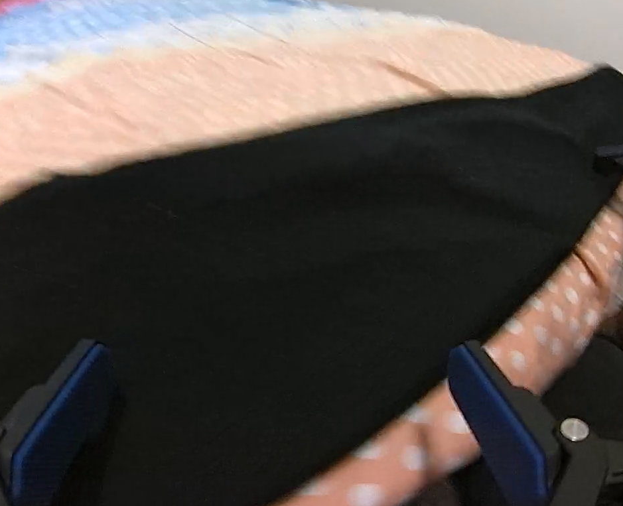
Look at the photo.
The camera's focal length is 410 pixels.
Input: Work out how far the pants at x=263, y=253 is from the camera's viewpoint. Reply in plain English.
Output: In this image, the depth of the pants at x=263, y=253 is roughly 6.5 inches.
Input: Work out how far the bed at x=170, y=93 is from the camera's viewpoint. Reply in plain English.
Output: In this image, the depth of the bed at x=170, y=93 is roughly 11.6 inches.
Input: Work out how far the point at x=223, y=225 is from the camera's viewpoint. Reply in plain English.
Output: In this image, the depth of the point at x=223, y=225 is roughly 6.8 inches.
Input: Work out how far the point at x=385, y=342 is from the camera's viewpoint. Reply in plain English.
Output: In this image, the depth of the point at x=385, y=342 is roughly 5.7 inches.
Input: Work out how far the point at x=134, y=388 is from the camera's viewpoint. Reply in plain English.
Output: In this image, the depth of the point at x=134, y=388 is roughly 4.4 inches.
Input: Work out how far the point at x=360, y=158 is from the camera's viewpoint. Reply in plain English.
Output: In this image, the depth of the point at x=360, y=158 is roughly 8.8 inches.
